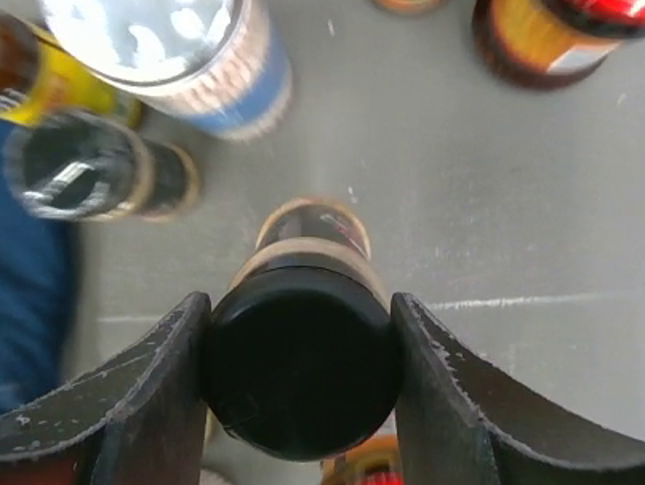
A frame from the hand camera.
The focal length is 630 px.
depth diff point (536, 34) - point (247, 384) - 11.6 centimeters
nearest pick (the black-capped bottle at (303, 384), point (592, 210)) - the black-capped bottle at (303, 384)
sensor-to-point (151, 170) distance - 25.2 centimeters
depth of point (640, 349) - 31.4 centimeters
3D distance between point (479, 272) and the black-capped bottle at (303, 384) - 21.3 centimeters
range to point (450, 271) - 31.9 centimeters
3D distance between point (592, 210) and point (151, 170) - 21.3 centimeters
